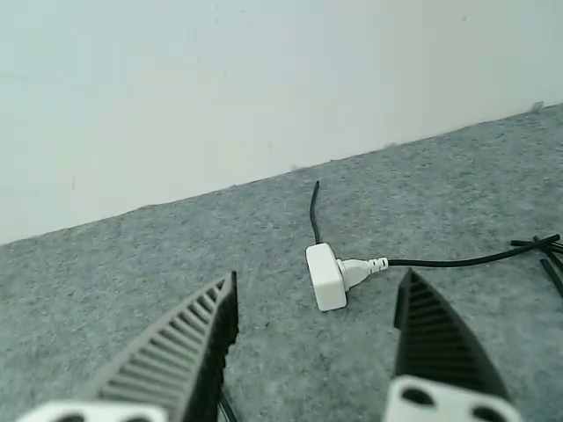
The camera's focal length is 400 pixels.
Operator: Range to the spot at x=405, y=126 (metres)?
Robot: Its depth is about 0.472 metres.
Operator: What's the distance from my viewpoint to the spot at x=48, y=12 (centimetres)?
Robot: 35.7 centimetres or so.
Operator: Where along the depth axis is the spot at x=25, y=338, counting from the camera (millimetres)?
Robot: Roughly 327 millimetres from the viewpoint.
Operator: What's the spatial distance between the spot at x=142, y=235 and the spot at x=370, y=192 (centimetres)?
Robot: approx 24.4 centimetres
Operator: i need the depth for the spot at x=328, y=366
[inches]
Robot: About 10.1 inches.
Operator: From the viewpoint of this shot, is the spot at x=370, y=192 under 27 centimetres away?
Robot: No.
